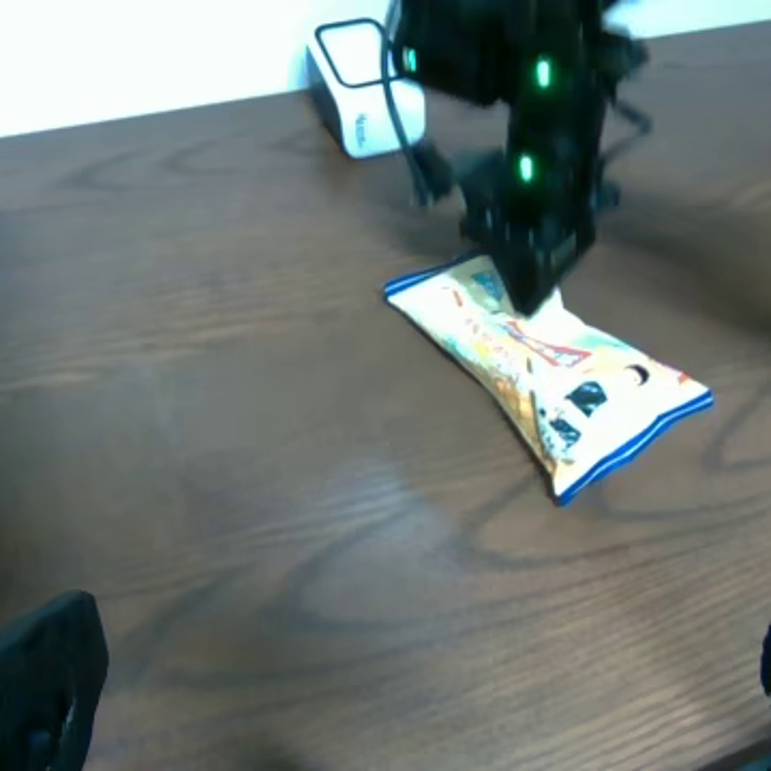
The horizontal offset in the image from the tool tip to the yellow snack bag at pixel 592,399 is 4.4 inches right.
Moving straight along its axis, the tool tip reaches the level of the yellow snack bag at pixel 592,399 after 14.2 inches.
